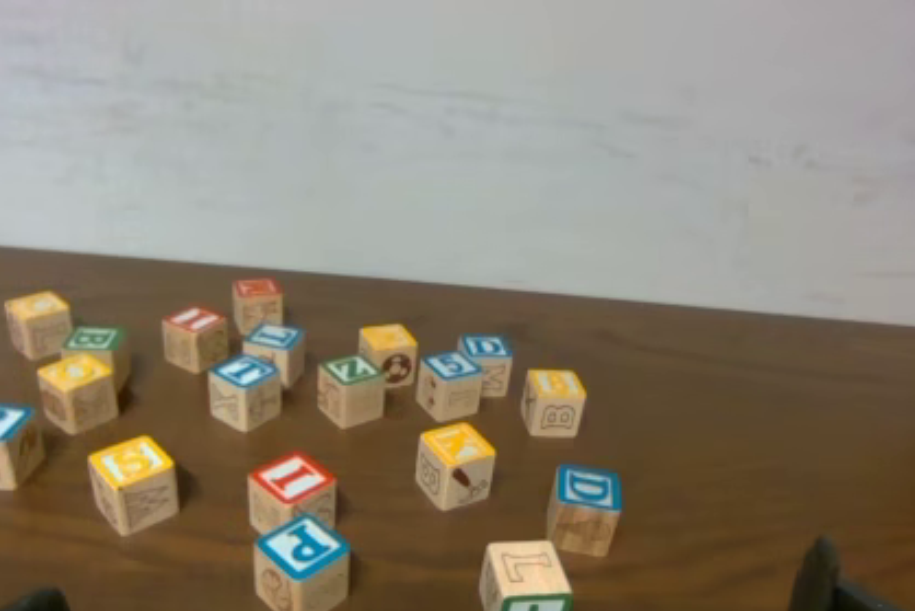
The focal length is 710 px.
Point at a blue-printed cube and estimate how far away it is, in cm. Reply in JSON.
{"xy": [587, 496], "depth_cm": 34.2}
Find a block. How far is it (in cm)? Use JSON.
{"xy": [524, 588], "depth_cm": 28.8}
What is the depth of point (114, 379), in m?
0.396
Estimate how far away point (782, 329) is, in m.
0.623
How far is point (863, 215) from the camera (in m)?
0.608
